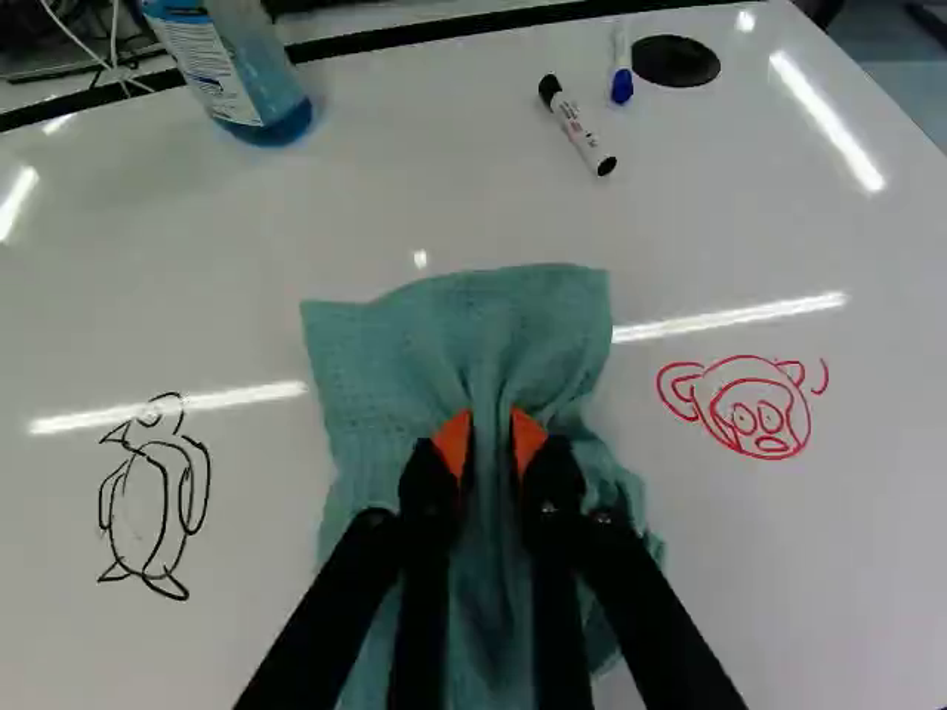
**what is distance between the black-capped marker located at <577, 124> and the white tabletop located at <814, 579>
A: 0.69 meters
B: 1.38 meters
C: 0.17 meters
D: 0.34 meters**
D: 0.34 meters

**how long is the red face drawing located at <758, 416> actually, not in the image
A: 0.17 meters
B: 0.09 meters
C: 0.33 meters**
B: 0.09 meters

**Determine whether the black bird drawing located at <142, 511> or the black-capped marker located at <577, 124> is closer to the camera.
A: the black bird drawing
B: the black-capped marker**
A: the black bird drawing

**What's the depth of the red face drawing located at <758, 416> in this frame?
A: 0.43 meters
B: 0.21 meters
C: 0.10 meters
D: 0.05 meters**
B: 0.21 meters

